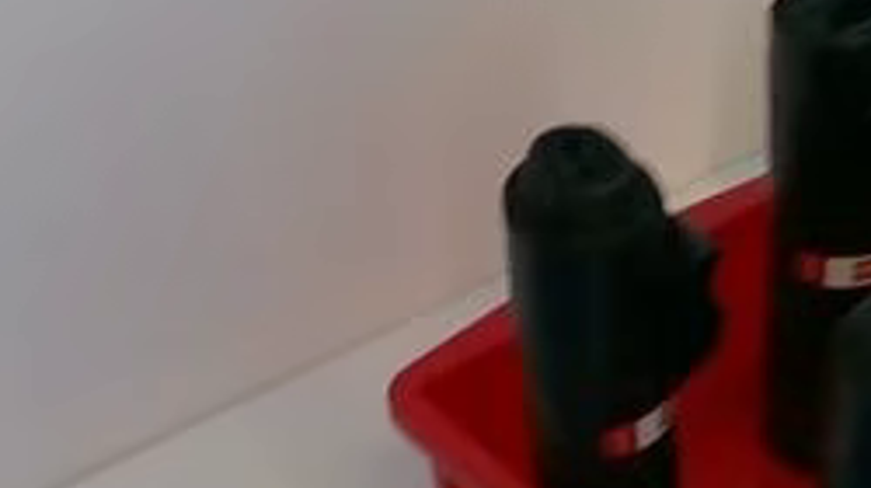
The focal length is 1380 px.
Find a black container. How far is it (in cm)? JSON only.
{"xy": [604, 277], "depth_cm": 31.2}
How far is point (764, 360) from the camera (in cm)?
42.2
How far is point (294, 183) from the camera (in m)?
0.48
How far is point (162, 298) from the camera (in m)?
0.48
